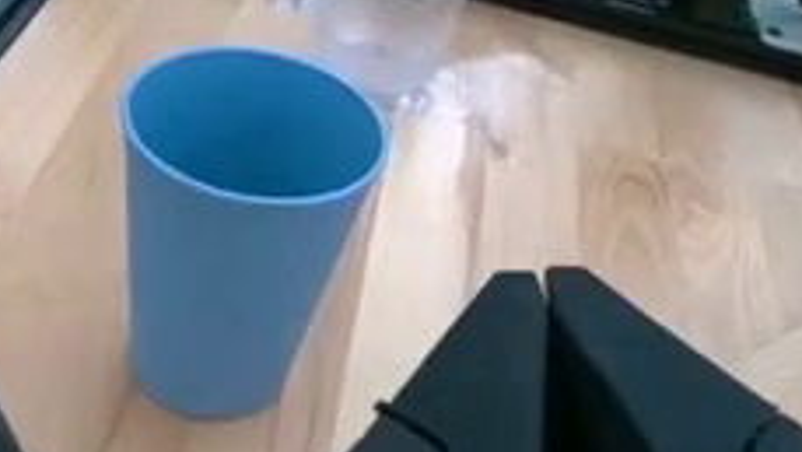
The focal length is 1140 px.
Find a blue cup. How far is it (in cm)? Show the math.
Position in the image: (253, 134)
Opposite edges: (255, 50), (255, 411)
Apparent size = 411 - 50 = 361 px
Actual size ~ 12.1 cm
Depth = focal length * actual size / apparent size = 1140 * 12.1 / 361 = 38.2 cm
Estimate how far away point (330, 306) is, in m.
0.439
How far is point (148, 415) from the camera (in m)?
0.376
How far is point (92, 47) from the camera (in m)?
0.546
